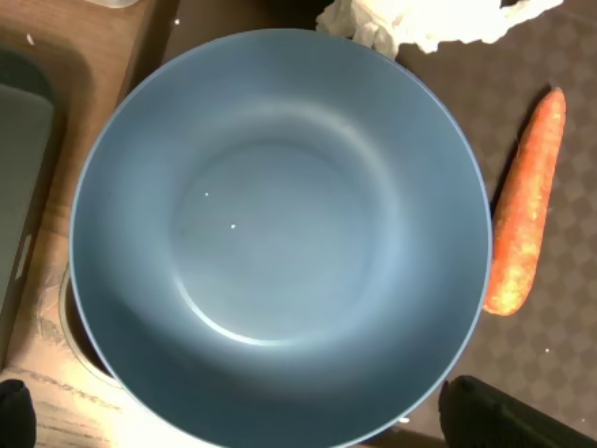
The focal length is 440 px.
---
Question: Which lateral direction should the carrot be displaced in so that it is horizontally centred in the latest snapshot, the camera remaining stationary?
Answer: Left.

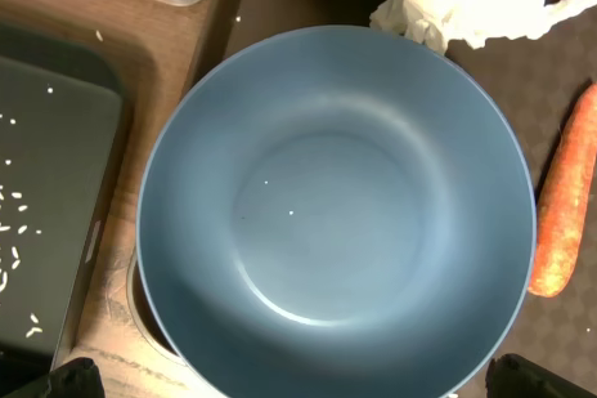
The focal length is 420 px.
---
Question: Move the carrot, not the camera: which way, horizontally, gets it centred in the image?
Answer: Left.

